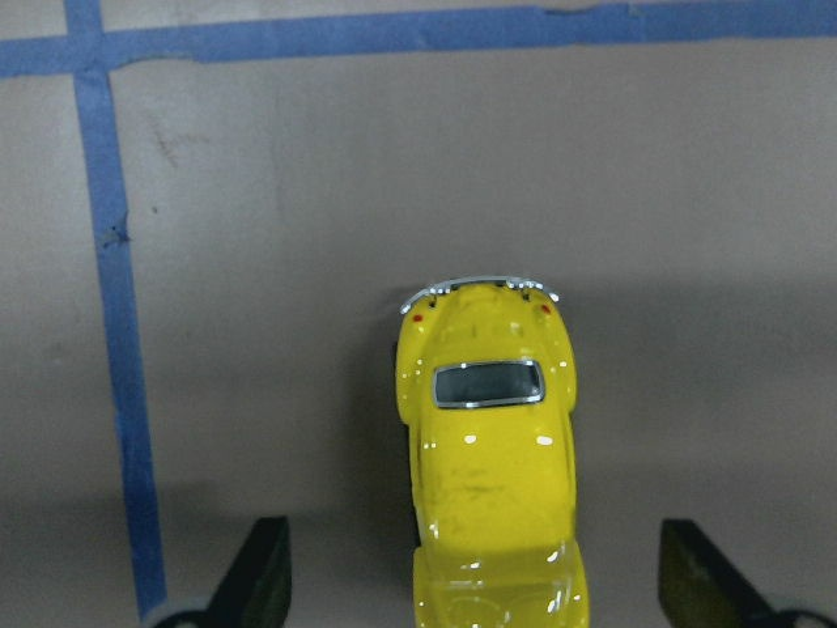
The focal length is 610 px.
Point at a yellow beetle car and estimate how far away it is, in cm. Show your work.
Pixel: (484, 359)
Opposite edges: (409, 458), (573, 449)
Span in the image = sqrt((573 - 409)^2 + (458 - 449)^2) = 164 px
Physical span: about 4.0 cm
Depth = focal length * physical span / span in the image = 610 * 4.0 / 164 = 14.9 cm
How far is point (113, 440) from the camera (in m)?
0.184
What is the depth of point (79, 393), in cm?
18.2
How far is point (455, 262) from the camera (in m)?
0.171
